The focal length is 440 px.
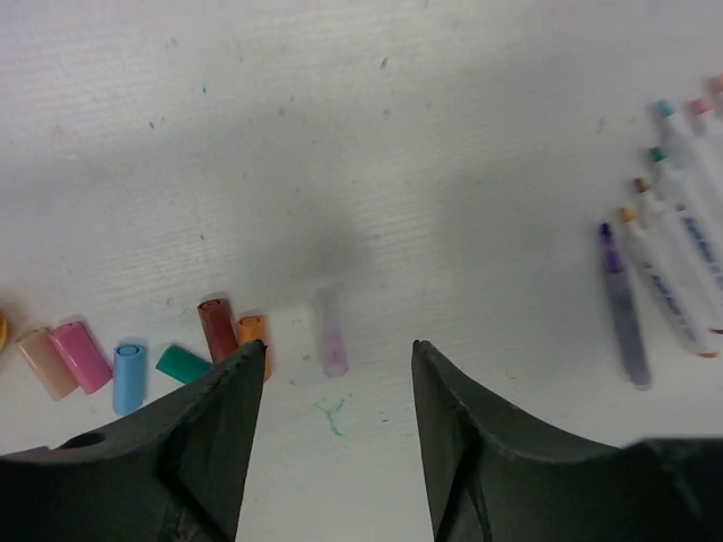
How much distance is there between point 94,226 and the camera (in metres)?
0.18

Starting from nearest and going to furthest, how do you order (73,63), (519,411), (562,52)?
(519,411), (73,63), (562,52)

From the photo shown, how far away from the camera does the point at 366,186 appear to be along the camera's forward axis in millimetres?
188

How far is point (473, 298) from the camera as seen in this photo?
0.22 metres

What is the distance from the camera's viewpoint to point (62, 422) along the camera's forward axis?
0.20m

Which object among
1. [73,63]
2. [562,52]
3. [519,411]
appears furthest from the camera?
[562,52]

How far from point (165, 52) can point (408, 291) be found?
13.8 centimetres

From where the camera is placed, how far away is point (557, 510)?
0.170ft

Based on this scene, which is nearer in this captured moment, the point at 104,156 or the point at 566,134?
the point at 104,156

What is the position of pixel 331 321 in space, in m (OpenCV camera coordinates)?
(-0.017, 0.022, 0.208)

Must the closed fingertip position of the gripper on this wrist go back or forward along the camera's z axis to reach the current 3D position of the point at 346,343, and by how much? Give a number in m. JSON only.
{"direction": "forward", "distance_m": 0.065}

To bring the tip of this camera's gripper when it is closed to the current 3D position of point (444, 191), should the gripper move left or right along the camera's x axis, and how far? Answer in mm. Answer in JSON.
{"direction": "right", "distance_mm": 42}

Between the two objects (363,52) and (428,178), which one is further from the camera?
(428,178)

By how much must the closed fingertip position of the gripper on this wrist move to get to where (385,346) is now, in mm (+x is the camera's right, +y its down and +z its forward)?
(17, 11, 69)

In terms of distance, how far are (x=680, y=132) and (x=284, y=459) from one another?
250 millimetres

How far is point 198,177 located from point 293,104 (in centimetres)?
4.8

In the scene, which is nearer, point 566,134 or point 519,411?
point 519,411

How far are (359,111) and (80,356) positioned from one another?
6.17 inches

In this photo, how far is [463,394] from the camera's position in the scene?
3.81 inches

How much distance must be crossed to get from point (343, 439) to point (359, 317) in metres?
0.07

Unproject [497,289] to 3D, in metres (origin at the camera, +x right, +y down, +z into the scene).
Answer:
(0.063, 0.007, 0.216)

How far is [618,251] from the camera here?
8.56 inches

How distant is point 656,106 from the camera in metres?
0.20

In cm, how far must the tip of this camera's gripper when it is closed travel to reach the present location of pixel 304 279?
5.8

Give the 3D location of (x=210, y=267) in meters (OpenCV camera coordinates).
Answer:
(-0.068, -0.003, 0.190)

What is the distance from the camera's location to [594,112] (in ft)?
0.63
